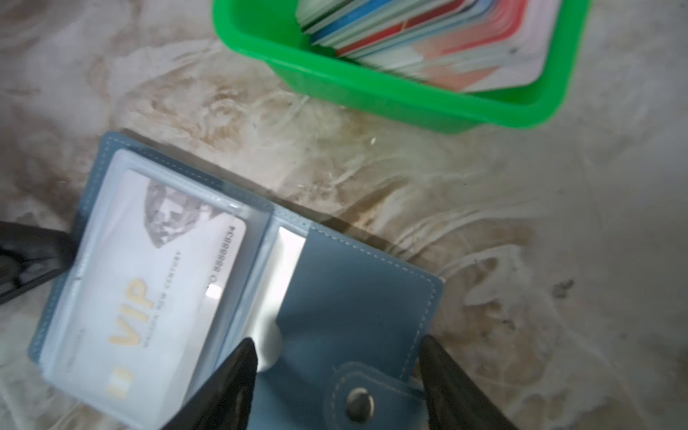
**Question:** Down or up — which way should the gripper shift in the frame to retreat from the blue cover at pixel [359, 305]?
**Answer:** Down

**Question:** Is the gripper on the left-hand side of the green tray at pixel [256, 25]?
**Answer:** No

**Question:** Moving the green tray at pixel [256, 25] toward the blue cover at pixel [359, 305]: up or down, as seen in the picture?
**Answer:** Down

